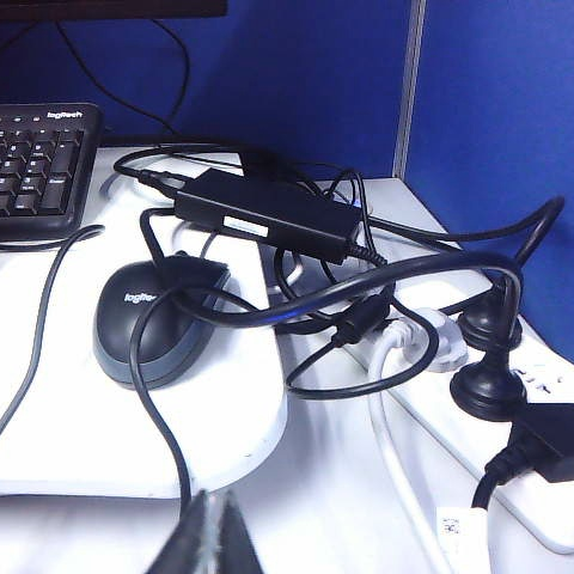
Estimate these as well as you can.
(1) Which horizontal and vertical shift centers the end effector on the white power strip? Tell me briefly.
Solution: It needs 13.5 cm to the right and 12.2 cm down.
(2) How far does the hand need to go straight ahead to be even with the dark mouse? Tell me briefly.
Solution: Around 13.8 cm forward.
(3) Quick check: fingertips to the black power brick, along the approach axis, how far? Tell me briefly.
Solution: Roughly 29.1 cm.
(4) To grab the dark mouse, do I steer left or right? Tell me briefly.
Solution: I'm going with left.
